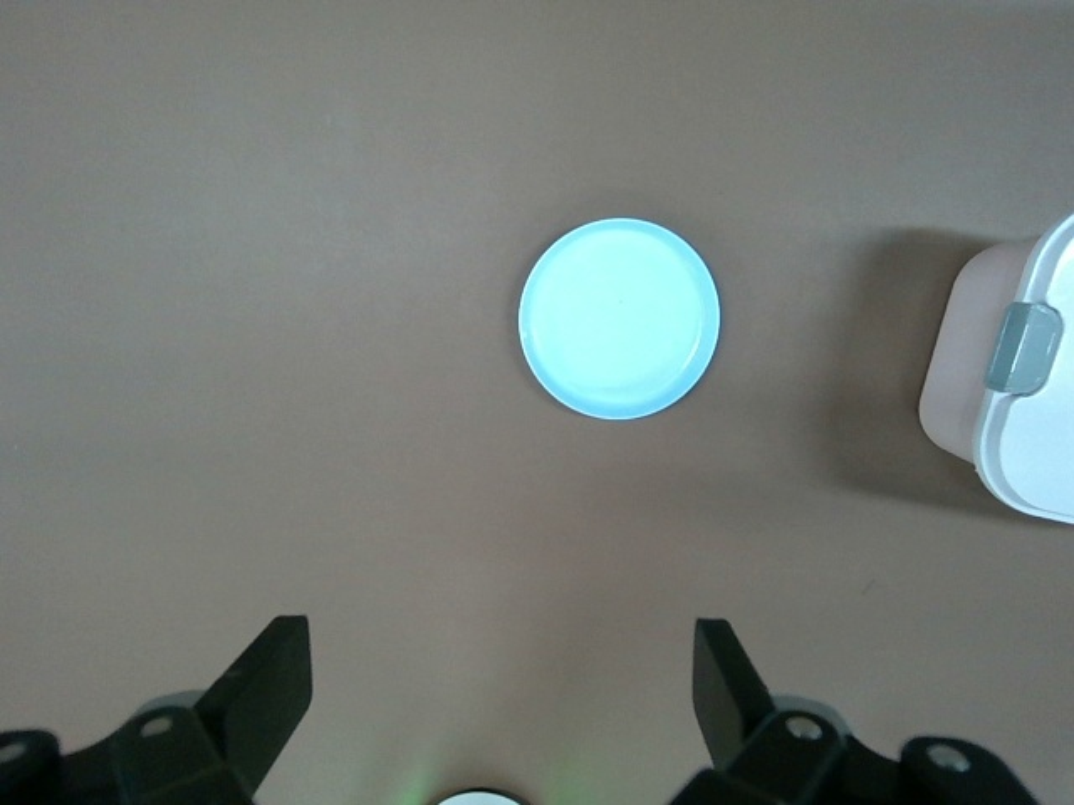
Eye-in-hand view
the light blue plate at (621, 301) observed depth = 61.4 centimeters
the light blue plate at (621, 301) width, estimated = 18.6 centimeters
